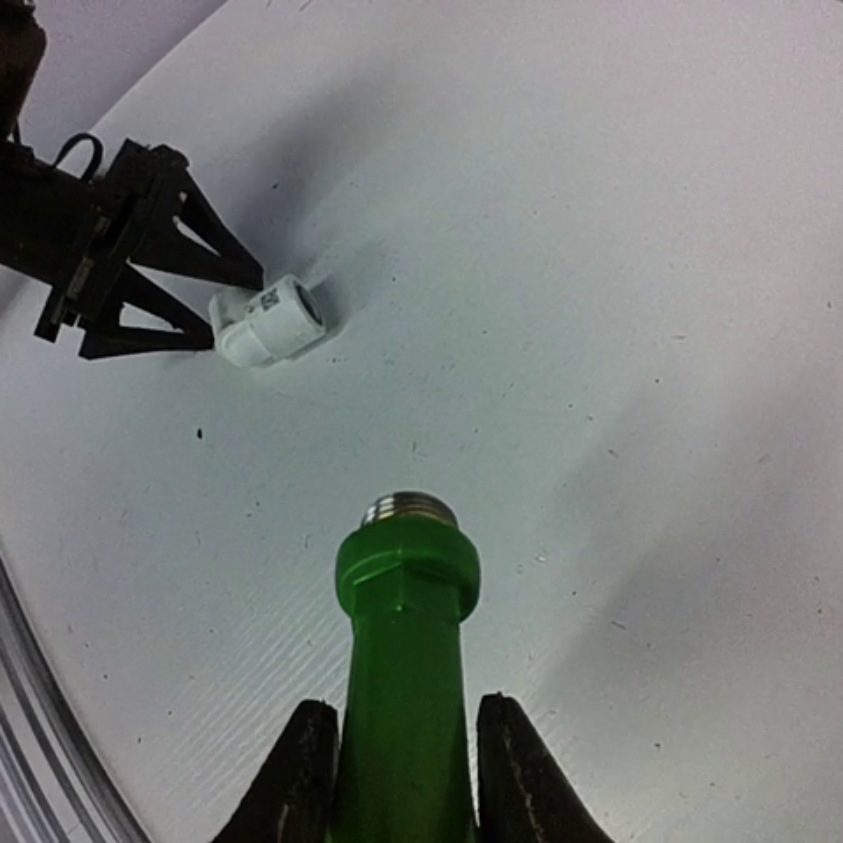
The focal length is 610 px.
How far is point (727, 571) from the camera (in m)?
0.214
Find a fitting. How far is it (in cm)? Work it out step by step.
Pixel: (267, 324)
Edge pixels: (260, 292), (277, 363)
Size in the image = sqrt((277 - 260)**2 + (363 - 292)**2) = 73 px
Actual size ~ 3.9 cm
Distance from the camera = focal length * actual size / size in the image = 610 * 3.9 / 73 = 32.6 cm
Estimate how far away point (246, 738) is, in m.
0.258
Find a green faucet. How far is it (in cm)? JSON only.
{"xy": [406, 615], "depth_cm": 9.6}
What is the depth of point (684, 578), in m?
0.220
